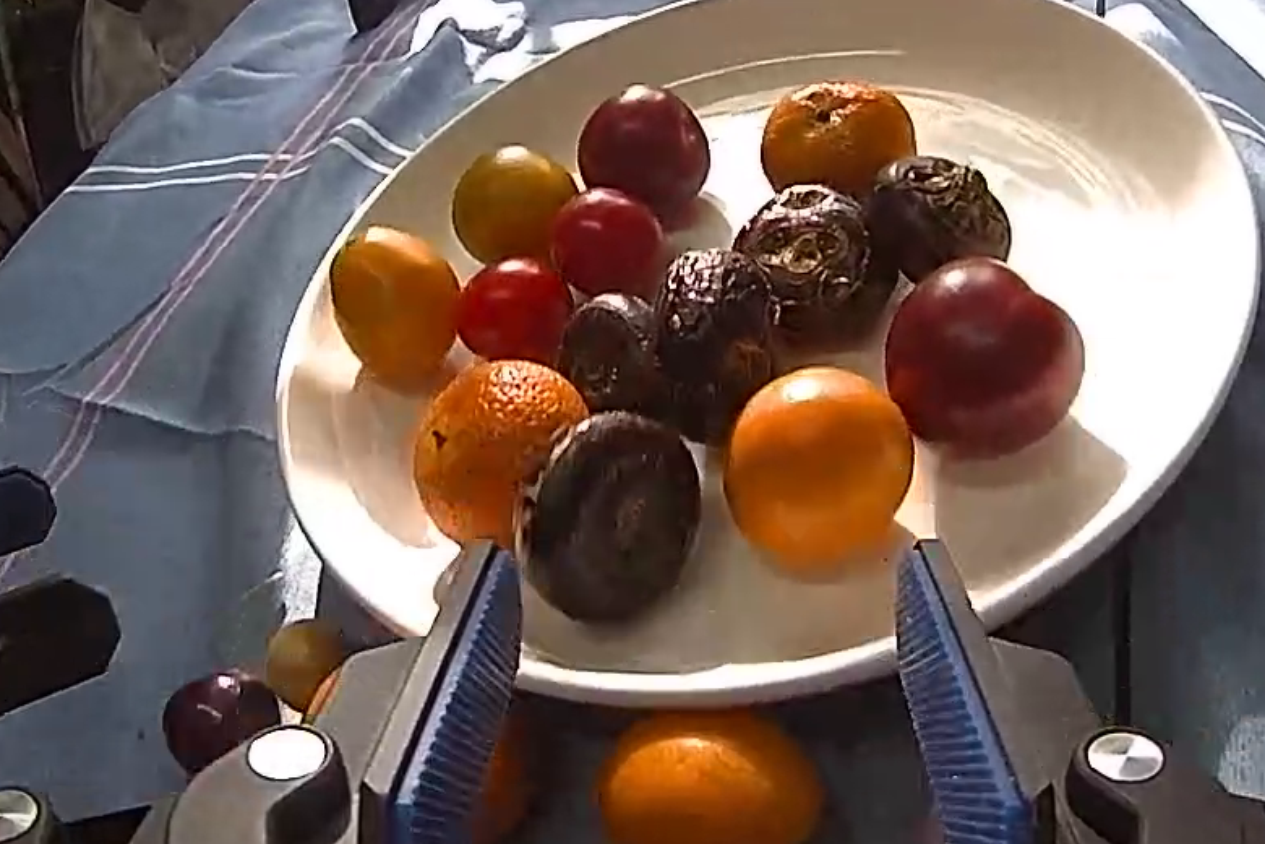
Which is nearer to bumping into the top border of the picture: the dark wrinkled passion fruit at 610,508 or the orange at 709,800?
=> The dark wrinkled passion fruit
After applying np.flipud to the image, which would appear lower, the orange at 709,800 or the dark wrinkled passion fruit at 610,508?
=> The dark wrinkled passion fruit
